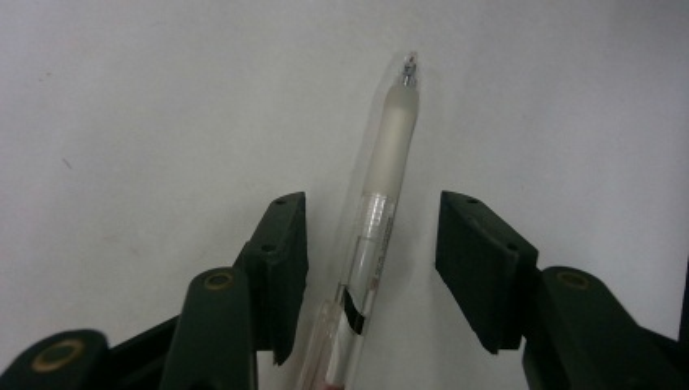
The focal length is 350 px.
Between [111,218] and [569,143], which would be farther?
[569,143]

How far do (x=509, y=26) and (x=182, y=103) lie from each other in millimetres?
129

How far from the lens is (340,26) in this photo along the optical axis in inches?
5.21

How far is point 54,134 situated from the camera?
4.52 inches

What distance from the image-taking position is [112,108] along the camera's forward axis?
11.8cm

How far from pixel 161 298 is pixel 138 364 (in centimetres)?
5.4

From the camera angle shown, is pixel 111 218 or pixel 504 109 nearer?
pixel 111 218

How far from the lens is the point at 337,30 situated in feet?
0.43

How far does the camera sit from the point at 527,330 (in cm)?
7.0

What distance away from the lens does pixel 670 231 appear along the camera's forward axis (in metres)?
0.13

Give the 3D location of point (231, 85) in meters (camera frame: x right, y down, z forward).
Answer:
(-0.039, -0.039, 0.124)

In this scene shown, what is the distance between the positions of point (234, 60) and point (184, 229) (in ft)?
0.20

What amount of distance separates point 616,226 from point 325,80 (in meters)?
0.12

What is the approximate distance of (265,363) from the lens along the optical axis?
0.322ft

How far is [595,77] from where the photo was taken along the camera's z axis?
0.460 ft

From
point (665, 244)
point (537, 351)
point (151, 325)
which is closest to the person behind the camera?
point (537, 351)

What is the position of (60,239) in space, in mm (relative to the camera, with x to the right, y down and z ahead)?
(-88, 14, 109)
